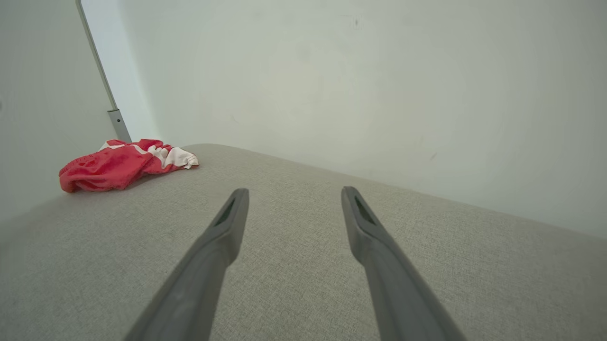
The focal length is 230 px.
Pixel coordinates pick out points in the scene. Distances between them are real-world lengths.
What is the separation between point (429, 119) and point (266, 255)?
405 mm

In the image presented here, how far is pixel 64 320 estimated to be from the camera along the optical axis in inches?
7.34

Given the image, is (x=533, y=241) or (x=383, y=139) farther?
(x=383, y=139)

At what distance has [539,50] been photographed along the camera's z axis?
0.325 m

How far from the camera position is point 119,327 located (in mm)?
176

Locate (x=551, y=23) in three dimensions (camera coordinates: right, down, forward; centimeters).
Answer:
(35.1, -23.4, 30.7)

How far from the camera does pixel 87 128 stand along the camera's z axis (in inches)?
35.03

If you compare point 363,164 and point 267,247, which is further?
point 363,164

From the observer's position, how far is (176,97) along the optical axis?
0.876 m

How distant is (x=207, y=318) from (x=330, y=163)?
564mm

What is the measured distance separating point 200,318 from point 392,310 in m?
0.052

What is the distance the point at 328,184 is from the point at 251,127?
0.456 m

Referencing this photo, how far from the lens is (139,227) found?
0.915 ft

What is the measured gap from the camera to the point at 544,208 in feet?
1.304

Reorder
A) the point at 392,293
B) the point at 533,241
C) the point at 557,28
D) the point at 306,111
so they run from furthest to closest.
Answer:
1. the point at 306,111
2. the point at 557,28
3. the point at 533,241
4. the point at 392,293

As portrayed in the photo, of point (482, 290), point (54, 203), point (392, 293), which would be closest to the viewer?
point (392, 293)

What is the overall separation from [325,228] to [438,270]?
11.3 centimetres

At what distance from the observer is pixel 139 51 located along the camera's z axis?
0.889 meters

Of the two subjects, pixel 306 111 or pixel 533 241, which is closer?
pixel 533 241

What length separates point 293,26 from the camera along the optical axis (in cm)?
51.9

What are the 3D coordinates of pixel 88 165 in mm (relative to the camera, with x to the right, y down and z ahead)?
(-355, -38, 373)

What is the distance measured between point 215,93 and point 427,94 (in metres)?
0.618

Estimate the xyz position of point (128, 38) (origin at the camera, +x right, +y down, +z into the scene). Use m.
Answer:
(-0.696, -0.593, 0.892)
